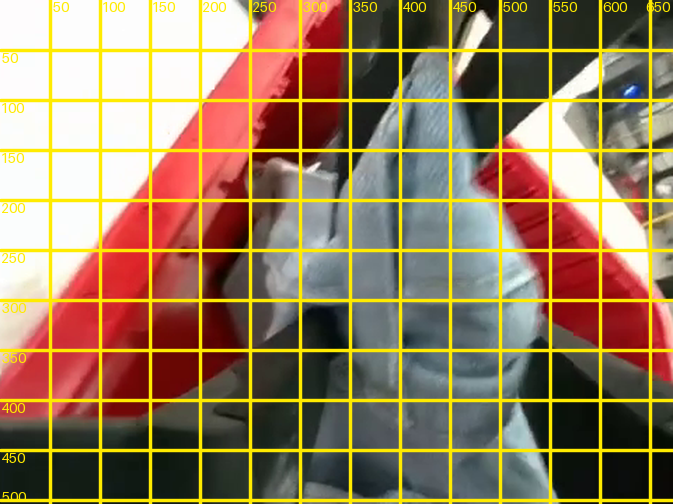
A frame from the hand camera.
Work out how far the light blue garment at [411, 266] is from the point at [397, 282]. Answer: Roughly 0.005m
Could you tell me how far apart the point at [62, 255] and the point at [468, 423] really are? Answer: Roughly 0.326m
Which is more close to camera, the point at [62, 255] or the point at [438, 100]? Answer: The point at [438, 100]
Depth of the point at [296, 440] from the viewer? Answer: Roughly 0.087m
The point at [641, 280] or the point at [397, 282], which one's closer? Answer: The point at [397, 282]
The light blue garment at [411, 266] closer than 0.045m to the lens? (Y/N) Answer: N
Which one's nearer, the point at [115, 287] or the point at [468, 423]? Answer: The point at [468, 423]
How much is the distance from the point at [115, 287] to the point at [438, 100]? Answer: Roughly 0.103m
